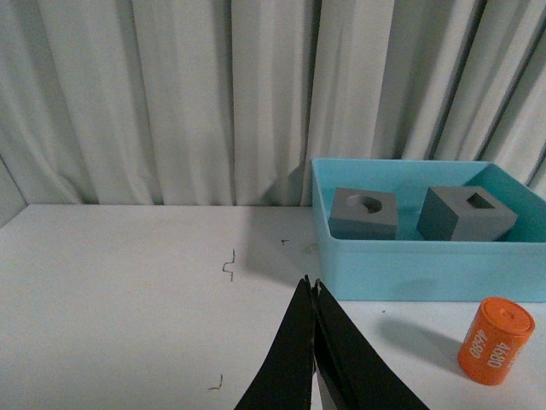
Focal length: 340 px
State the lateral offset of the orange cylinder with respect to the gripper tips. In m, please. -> 0.201 metres right
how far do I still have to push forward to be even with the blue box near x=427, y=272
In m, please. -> 0.239 metres
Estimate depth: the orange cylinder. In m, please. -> 0.310 metres
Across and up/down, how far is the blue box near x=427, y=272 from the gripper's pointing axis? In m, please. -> 0.179 metres right / 0.201 metres down
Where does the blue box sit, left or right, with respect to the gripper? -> right
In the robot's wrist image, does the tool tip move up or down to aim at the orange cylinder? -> down
